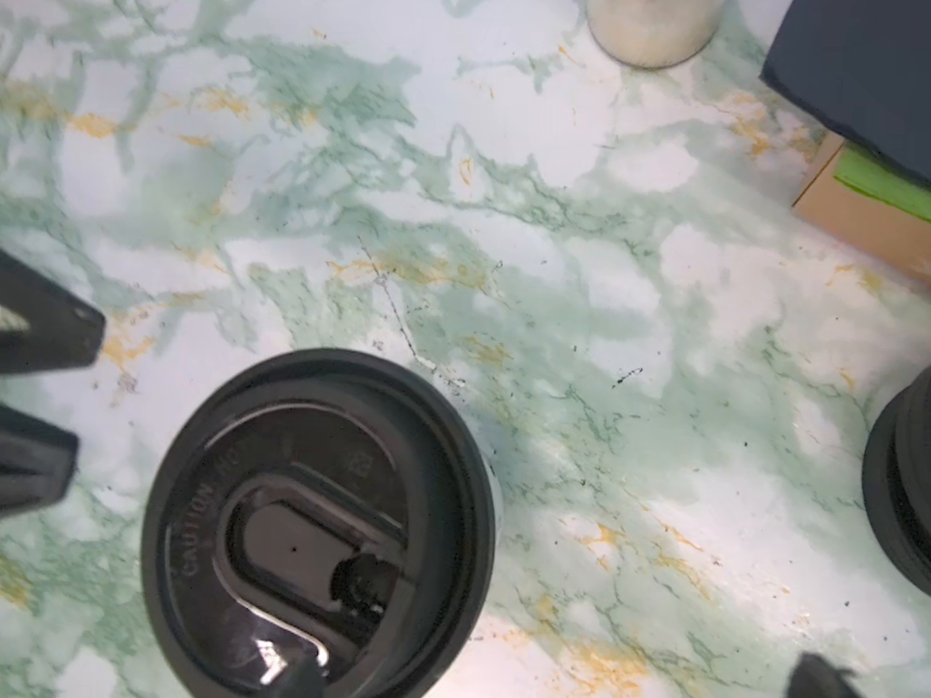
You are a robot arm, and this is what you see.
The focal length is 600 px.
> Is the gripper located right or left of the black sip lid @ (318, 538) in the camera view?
right
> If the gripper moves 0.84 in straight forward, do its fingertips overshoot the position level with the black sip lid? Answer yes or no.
No
